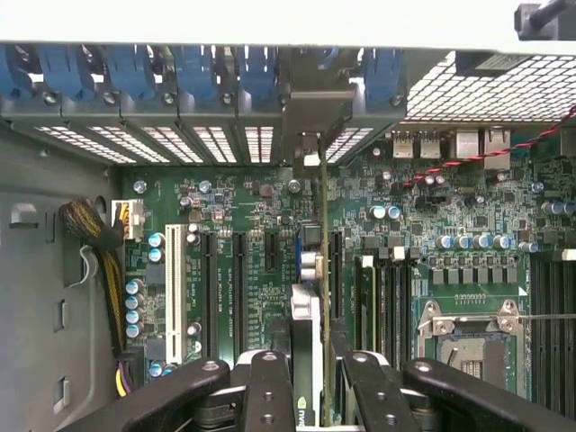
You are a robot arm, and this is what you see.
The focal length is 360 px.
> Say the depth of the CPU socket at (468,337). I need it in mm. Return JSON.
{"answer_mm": 239}
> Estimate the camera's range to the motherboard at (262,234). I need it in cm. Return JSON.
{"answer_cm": 23}
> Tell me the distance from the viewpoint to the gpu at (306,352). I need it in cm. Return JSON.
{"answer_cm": 14}
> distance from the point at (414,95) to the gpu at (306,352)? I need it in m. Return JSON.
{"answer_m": 0.12}
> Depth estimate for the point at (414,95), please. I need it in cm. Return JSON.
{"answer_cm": 16}
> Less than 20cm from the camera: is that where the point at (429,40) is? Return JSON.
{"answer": true}
